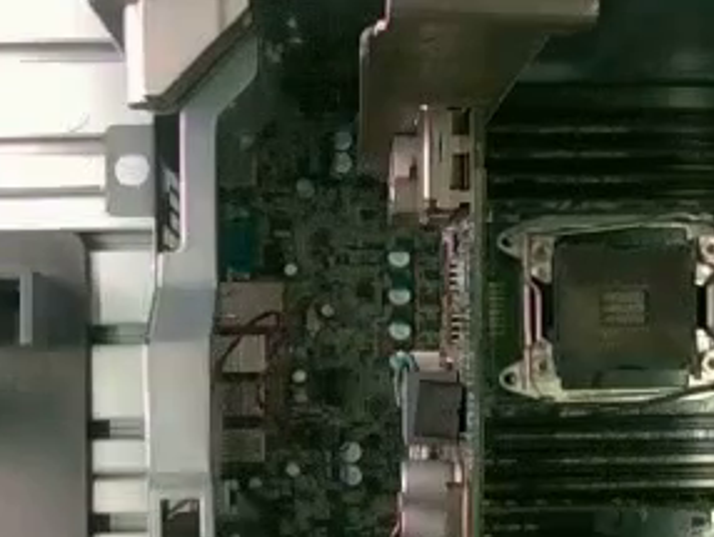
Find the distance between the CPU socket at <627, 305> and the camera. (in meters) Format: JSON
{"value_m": 0.399}

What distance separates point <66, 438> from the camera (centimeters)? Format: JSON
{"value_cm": 40.8}

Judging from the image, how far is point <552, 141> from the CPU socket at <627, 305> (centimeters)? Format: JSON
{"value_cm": 7.3}

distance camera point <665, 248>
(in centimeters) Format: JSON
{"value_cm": 40.2}

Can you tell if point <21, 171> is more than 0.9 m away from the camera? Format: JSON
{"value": false}

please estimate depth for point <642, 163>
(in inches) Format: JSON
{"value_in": 16.0}

